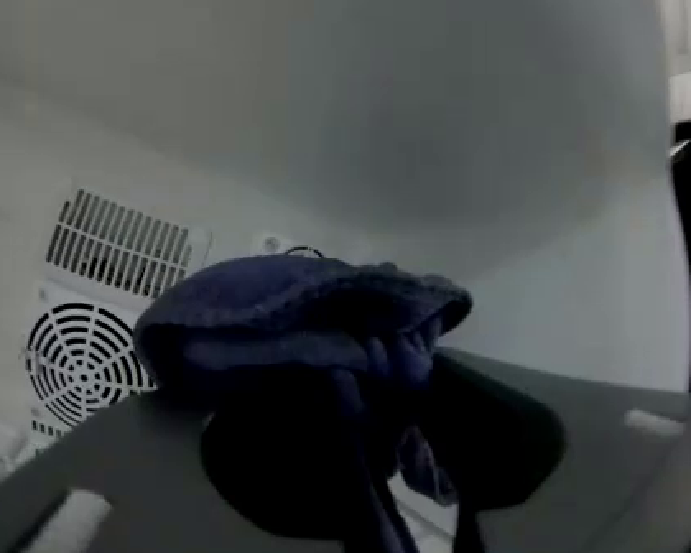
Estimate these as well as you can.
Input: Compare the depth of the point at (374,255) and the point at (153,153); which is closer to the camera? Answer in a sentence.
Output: The point at (153,153) is nearer.
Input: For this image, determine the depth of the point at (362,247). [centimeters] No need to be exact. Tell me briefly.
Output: Approximately 17 cm.
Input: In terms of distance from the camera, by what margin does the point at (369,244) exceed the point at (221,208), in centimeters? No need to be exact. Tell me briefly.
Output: Something like 3 cm.
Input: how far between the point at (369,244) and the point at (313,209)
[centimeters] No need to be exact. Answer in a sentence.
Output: That's roughly 4 cm.
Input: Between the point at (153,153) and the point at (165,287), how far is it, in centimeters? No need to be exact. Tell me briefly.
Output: About 7 cm.
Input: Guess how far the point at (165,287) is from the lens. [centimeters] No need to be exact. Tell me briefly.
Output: 12 cm.
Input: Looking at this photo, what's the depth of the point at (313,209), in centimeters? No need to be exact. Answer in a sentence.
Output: I'd say 15 cm.
